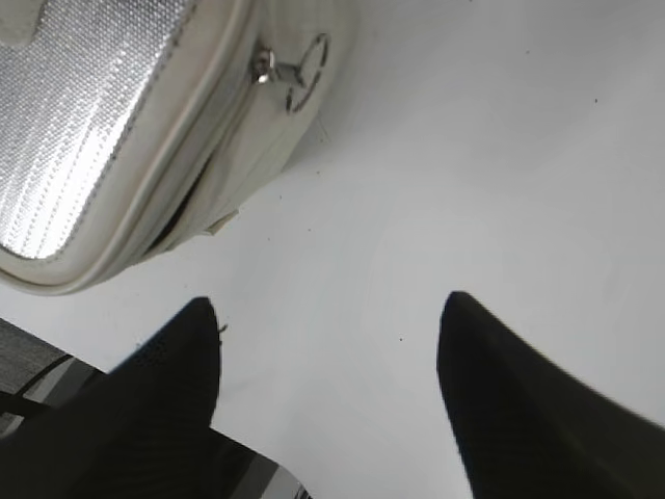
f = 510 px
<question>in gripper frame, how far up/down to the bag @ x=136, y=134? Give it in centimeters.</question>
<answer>It's 3.8 centimeters up.</answer>
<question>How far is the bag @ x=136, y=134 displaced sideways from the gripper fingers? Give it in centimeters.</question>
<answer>Estimate: 5.3 centimeters to the left.</answer>
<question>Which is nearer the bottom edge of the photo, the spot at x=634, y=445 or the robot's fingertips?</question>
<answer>The spot at x=634, y=445 is closer to the bottom edge than the robot's fingertips.</answer>
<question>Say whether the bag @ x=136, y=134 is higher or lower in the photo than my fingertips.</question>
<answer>In the photo, the bag @ x=136, y=134 appears higher than the fingertips.</answer>
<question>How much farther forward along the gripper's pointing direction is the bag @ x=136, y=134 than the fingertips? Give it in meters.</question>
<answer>That'd be 0.044 meters.</answer>
